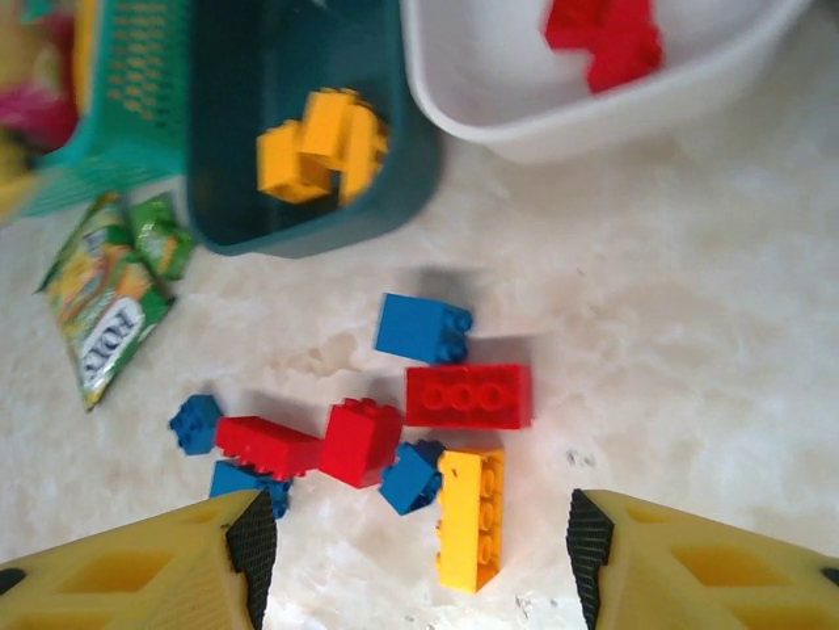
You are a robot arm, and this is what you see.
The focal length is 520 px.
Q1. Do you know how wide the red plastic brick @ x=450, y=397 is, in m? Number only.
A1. 0.032

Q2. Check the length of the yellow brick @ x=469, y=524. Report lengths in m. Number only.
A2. 0.065

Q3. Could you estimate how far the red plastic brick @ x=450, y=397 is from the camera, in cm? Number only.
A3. 26.4

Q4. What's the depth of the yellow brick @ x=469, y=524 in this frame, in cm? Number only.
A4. 24.1

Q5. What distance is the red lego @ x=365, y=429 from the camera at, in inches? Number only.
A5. 10.9

